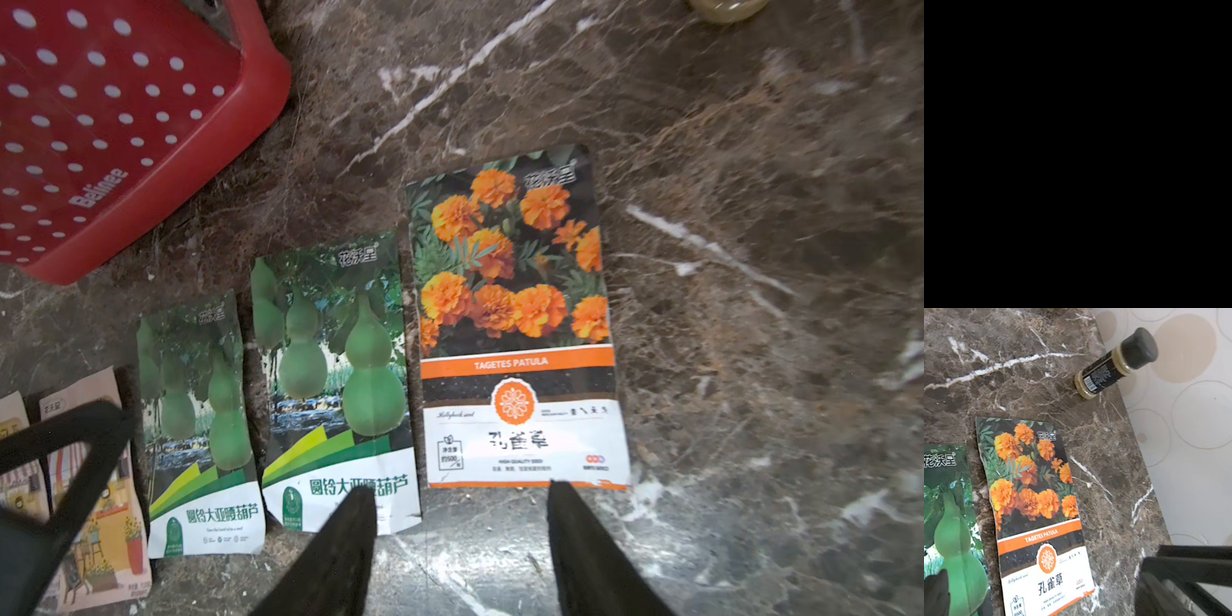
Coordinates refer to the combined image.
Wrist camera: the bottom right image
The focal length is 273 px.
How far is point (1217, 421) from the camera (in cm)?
43.1
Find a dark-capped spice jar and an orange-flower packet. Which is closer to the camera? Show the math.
Dark-capped spice jar: pixel (1115, 364), depth: about 33.2 cm
Orange-flower packet: pixel (1033, 513), depth: about 26.4 cm
Depths: 26.4 < 33.2
Closer to the camera: orange-flower packet
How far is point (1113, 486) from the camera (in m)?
0.370
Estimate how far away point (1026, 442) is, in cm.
28.4
